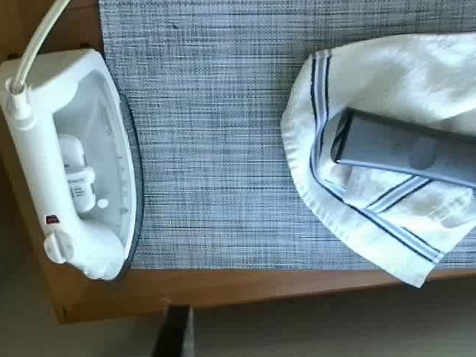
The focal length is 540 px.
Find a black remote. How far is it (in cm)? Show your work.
Location: (428, 153)
Edges: (417, 176), (425, 126)
Apparent span = sqrt((425 - 417)^2 + (176 - 126)^2) = 51 px
Real span: about 4.7 cm
Distance = focal length * real span / apparent span = 540 * 4.7 / 51 = 49.8 cm
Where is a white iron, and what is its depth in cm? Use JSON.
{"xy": [38, 162], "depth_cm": 45.8}
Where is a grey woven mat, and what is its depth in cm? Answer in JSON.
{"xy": [212, 132], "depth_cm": 56.4}
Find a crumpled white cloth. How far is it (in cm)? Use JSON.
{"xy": [406, 69], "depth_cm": 50.3}
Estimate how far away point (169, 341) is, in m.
0.132
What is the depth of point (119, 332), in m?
0.775
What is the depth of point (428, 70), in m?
0.500
